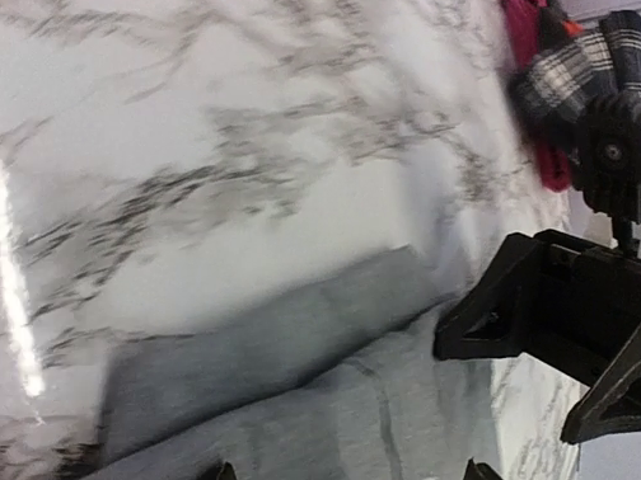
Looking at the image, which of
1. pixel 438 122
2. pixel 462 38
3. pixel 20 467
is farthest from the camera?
pixel 462 38

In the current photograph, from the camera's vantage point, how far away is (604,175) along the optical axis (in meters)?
0.154

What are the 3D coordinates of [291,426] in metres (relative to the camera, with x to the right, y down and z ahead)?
(-0.009, 0.054, 0.116)

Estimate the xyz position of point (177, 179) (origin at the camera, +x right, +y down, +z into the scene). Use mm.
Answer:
(-41, -18, 118)

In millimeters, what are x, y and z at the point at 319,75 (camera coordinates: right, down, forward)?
(-1, -68, 170)

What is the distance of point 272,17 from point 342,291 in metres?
0.109

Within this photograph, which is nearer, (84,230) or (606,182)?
(84,230)

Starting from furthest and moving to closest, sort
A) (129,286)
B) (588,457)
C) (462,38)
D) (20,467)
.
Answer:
(588,457)
(462,38)
(129,286)
(20,467)

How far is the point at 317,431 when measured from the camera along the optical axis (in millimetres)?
121

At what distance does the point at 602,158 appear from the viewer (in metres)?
0.151

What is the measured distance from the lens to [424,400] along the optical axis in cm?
16.4

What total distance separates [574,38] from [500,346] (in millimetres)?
317

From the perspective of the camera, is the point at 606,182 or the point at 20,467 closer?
the point at 20,467

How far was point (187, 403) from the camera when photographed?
0.344ft

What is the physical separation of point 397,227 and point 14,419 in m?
0.171

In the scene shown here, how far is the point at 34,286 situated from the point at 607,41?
55.6cm

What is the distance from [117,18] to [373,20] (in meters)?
0.142

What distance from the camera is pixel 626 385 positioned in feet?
0.405

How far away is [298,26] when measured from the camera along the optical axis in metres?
0.163

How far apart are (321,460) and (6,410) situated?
0.294ft

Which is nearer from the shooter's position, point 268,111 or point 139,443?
point 139,443

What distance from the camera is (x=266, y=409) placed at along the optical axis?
11.5cm

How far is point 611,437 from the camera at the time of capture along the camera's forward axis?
1.958 ft
